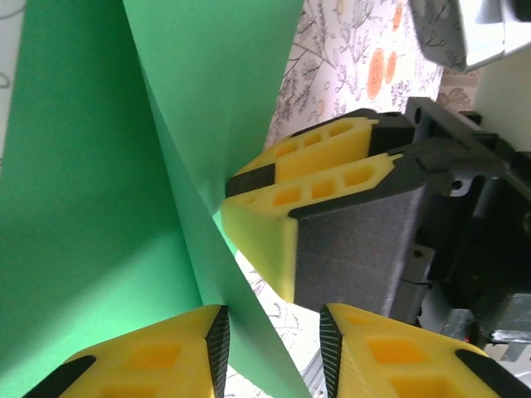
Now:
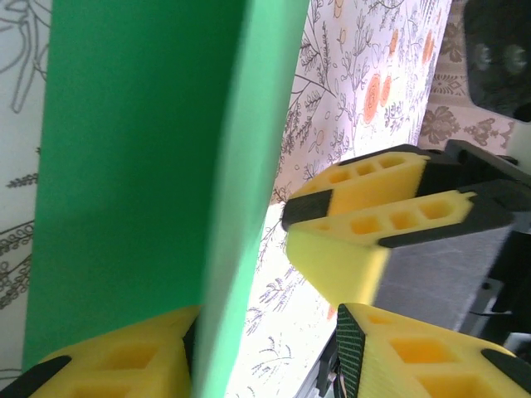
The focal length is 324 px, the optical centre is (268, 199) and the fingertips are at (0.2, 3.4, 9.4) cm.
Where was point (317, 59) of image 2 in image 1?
[312, 27]
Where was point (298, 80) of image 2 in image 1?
[295, 49]
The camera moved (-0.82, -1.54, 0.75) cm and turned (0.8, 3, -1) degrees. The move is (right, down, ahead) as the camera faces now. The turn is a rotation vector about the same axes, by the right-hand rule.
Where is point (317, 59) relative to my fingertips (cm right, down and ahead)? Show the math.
Match in image 1: (312, 27)
Lens distortion: small
Without the rotation = (312, 27) rotated by (-0.8, -3, 1) degrees = (297, 34)
Shift in y = 34 - 59 = -25 px
Pixels from centre = 34 - 199 = -165 px
Depth = (focal length * move down - pixels from centre * move ahead) / shift = (324 * (-1.54) - (-165) * 0.75) / (-25) = (-498.96 - (-123.75)) / (-25) = -375.21 / (-25) = 15.0 cm
Right of the camera = (x - centre x) * depth / focal length = (317 - 268) * 15.0 / 324 = 2.3 cm
Down from the camera = (y - centre y) * depth / focal length = (59 - 199) * 15.0 / 324 = -6.5 cm
From the fingertips = (right, down, depth) - fingertips = (2.3, -6.5, 15.0) - (0.2, 3.4, 9.4) = (2.1, -9.9, 5.6) cm
Between the fingers? no
